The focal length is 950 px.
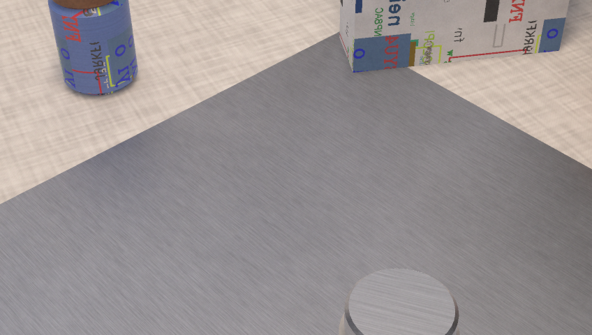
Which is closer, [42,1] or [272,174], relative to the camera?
[272,174]

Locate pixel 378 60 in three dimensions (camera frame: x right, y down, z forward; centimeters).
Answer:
(7.2, -9.4, 82.9)

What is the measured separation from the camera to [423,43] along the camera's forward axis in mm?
826

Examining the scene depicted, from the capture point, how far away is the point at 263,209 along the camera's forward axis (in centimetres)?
69.8

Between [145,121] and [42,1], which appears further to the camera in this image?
[42,1]

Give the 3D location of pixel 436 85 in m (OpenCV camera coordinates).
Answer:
(0.121, -0.071, 0.817)

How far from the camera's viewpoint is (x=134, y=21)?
2.966 feet

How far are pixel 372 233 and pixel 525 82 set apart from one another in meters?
0.236

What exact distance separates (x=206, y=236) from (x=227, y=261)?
3.0 centimetres

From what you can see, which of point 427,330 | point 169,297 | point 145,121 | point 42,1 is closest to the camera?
point 427,330

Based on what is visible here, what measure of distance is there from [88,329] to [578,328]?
1.035 feet

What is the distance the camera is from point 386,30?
810 millimetres

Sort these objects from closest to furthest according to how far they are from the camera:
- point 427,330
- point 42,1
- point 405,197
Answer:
point 427,330
point 405,197
point 42,1

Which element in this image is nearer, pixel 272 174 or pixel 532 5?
pixel 272 174

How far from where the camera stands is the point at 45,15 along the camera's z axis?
913mm

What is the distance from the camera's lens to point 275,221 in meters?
0.688

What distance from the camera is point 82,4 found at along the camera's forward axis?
2.461 ft

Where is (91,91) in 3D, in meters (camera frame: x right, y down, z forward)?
(-0.173, -0.064, 0.801)

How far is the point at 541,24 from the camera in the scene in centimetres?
83.5

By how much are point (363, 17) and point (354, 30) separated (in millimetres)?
14

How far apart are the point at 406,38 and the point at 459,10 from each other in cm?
5.1

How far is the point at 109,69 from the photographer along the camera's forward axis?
0.791m

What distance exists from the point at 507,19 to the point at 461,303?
306mm
